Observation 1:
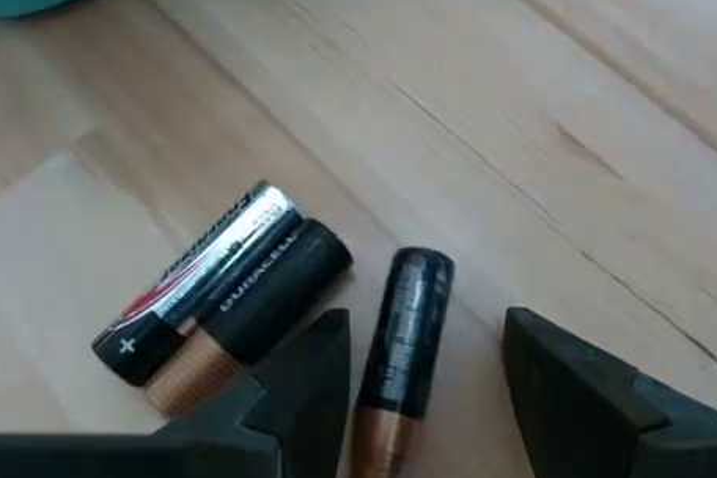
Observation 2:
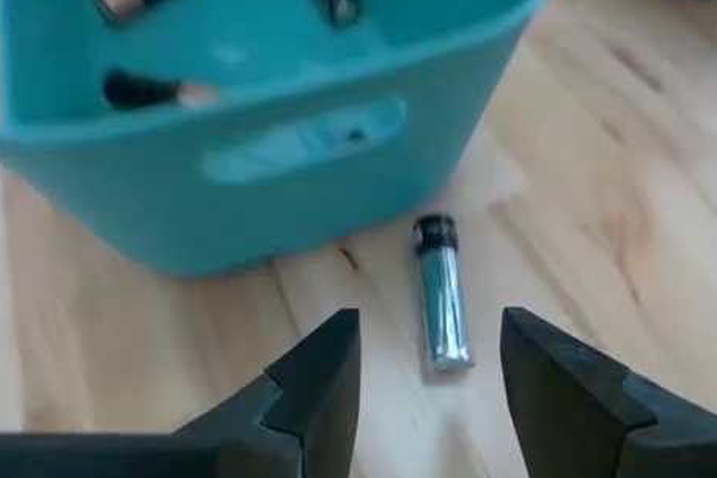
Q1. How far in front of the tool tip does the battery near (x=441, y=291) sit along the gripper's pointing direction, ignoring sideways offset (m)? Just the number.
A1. 0.044

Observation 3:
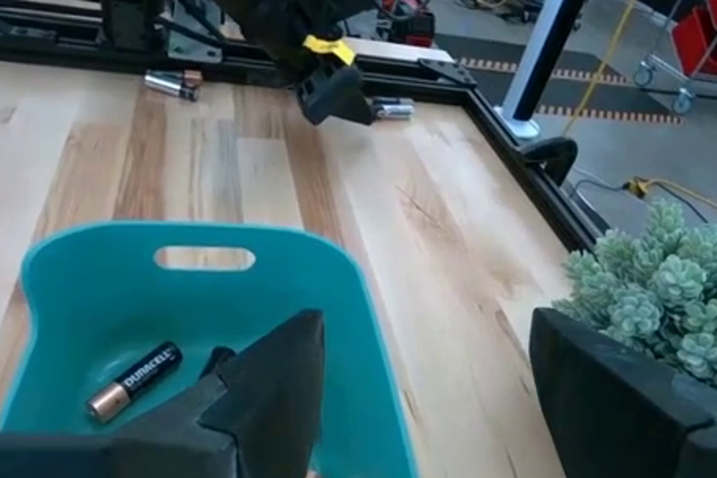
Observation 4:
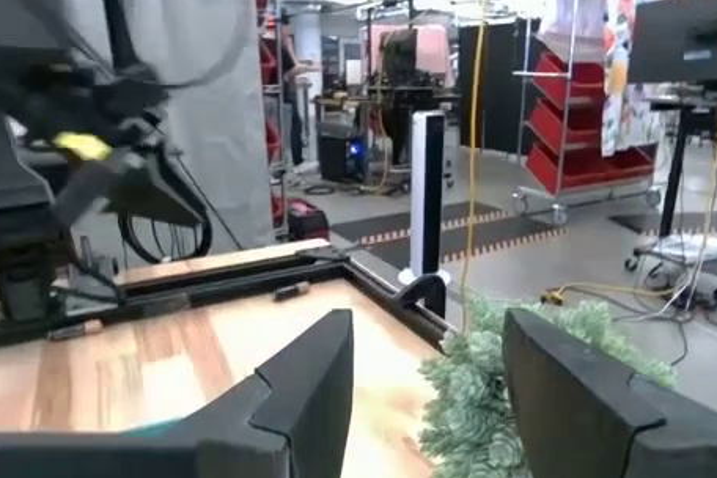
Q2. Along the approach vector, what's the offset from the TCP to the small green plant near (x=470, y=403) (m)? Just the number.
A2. 0.127

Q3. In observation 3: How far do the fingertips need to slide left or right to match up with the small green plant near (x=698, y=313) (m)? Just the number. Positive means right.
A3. +0.126

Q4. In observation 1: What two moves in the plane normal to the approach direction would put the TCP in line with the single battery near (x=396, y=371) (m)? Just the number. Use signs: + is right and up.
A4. -0.007, -0.003

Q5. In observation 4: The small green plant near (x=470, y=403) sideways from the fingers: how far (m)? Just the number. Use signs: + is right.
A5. +0.039

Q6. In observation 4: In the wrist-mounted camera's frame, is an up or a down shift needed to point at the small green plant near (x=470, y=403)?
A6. down

